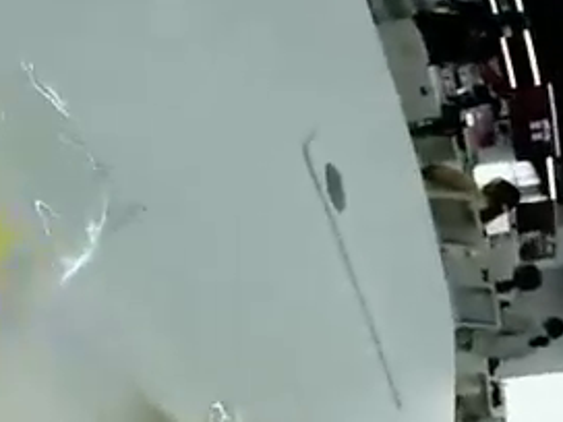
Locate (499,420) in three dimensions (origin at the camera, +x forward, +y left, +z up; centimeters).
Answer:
(400.2, -241.7, -224.8)

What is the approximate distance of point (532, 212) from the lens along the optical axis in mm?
3192

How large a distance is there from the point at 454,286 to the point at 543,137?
138.2 centimetres

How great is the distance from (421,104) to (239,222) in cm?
295.7

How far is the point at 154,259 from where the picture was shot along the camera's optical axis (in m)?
0.154

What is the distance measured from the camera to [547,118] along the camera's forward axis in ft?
9.352

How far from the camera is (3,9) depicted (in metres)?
0.108

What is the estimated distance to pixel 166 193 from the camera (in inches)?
6.65

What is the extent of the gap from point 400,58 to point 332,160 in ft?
7.974

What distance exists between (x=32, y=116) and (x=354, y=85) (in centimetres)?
44.4

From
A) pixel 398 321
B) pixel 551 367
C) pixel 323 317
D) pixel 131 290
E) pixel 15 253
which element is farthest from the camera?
pixel 551 367

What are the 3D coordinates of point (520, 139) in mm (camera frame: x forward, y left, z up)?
(2998, -1795, 626)

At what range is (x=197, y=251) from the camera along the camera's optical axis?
0.178m

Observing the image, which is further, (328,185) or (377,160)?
(377,160)

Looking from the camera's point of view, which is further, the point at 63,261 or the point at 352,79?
the point at 352,79

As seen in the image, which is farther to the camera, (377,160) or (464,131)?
(464,131)

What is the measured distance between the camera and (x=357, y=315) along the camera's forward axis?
0.346 m

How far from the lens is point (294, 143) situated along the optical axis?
0.988 ft

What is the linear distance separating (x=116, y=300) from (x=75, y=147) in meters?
0.052

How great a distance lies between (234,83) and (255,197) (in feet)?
0.217

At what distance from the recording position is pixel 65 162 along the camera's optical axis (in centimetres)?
12.6

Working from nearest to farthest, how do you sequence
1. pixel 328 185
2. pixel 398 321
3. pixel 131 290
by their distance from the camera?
pixel 131 290 < pixel 328 185 < pixel 398 321

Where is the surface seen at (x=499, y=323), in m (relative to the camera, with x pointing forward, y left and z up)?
(2.749, -1.541, -0.751)
